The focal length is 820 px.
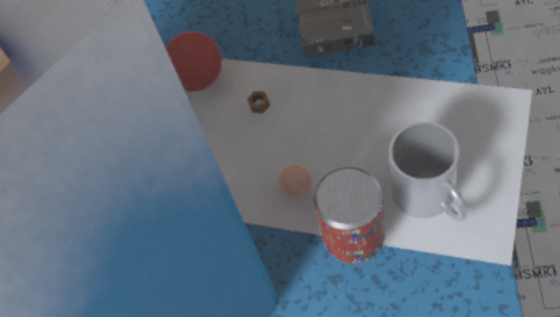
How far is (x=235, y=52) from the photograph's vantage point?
1.139 m

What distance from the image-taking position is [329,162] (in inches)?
40.79

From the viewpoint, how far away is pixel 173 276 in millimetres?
704

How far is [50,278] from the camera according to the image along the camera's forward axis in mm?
562

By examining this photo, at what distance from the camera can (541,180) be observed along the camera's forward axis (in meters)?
1.709

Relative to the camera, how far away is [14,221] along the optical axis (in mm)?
496

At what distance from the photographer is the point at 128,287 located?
0.655 metres

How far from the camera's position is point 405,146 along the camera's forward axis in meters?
0.965
